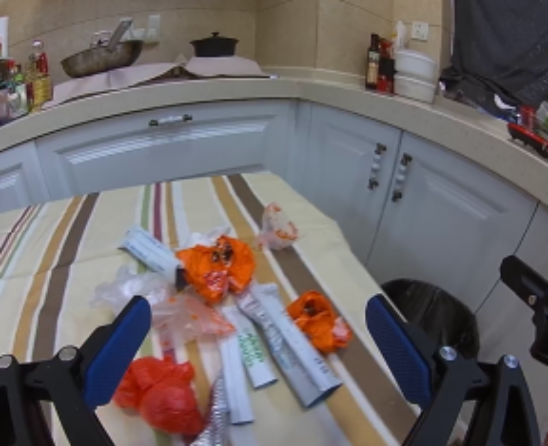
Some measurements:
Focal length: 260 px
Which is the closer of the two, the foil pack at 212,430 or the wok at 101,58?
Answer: Comparing the foil pack at 212,430 with the wok at 101,58, the nearer to the camera is the foil pack.
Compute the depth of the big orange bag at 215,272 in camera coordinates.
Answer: The camera sees the big orange bag at 215,272 at a depth of 8.8 inches.
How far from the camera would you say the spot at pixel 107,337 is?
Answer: The distance between the lens and the spot at pixel 107,337 is 2.8 inches.
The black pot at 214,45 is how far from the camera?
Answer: The estimated depth of the black pot at 214,45 from the camera is 30.5 inches.
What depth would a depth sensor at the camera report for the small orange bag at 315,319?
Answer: From the lens, the small orange bag at 315,319 is about 7.7 inches away.
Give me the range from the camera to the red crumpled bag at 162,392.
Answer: Measured from the camera, the red crumpled bag at 162,392 is 4.9 inches away.
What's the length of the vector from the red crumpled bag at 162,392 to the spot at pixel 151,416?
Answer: A straight line from the red crumpled bag at 162,392 to the spot at pixel 151,416 would be 0.8 inches long.
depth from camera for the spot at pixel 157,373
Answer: The z-distance from the camera to the spot at pixel 157,373 is 5.5 inches.
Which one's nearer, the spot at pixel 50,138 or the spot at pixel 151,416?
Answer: Comparing the spot at pixel 50,138 with the spot at pixel 151,416, the nearer to the camera is the spot at pixel 151,416.
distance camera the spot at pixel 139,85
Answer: The spot at pixel 139,85 sits 22.0 inches from the camera.
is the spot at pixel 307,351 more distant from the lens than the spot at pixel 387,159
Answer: No.
